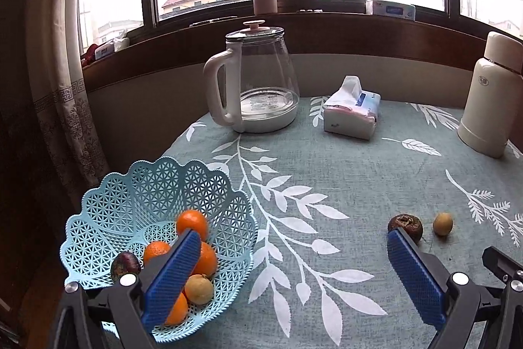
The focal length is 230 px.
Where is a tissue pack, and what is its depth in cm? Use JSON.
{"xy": [352, 109], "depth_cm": 39.1}
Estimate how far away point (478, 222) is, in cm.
23.0
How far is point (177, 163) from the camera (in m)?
0.264
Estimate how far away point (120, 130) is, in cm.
72.9
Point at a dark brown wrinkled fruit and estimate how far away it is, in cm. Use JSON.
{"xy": [411, 224], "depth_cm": 22.4}
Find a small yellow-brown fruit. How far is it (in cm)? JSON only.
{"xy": [442, 224], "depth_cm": 22.1}
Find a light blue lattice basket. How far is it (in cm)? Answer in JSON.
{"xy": [134, 210], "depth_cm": 23.9}
